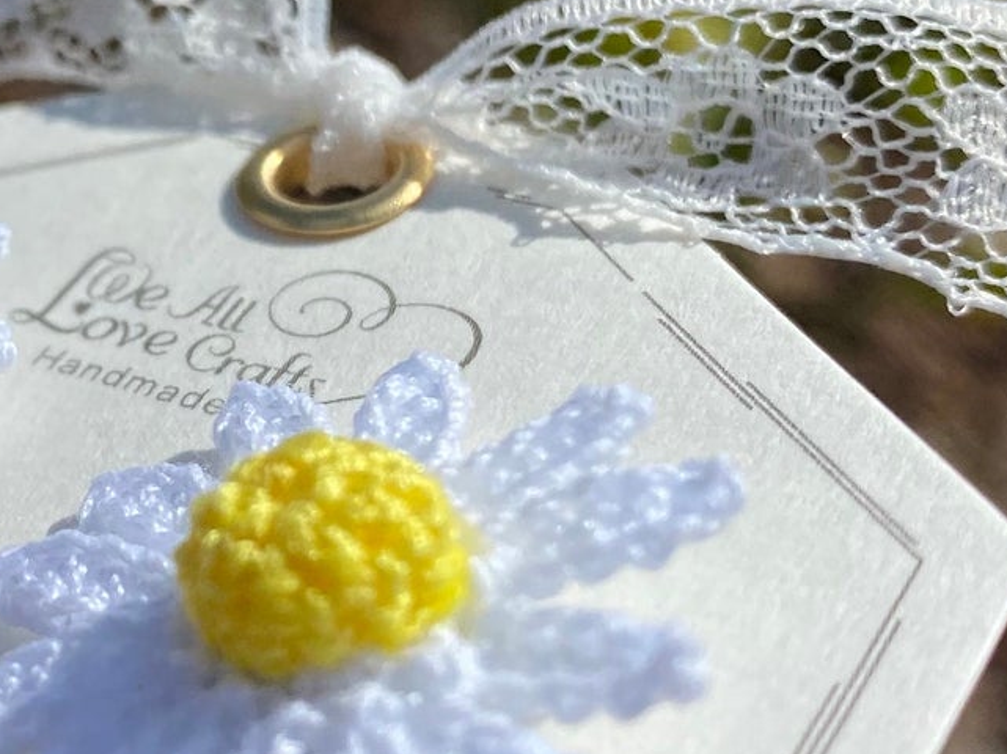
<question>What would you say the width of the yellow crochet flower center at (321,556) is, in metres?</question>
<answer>Just about 0.011 meters.</answer>
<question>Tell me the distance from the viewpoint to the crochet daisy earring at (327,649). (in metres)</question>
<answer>It's 0.121 meters away.</answer>
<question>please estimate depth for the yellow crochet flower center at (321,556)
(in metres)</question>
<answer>Roughly 0.121 meters.</answer>
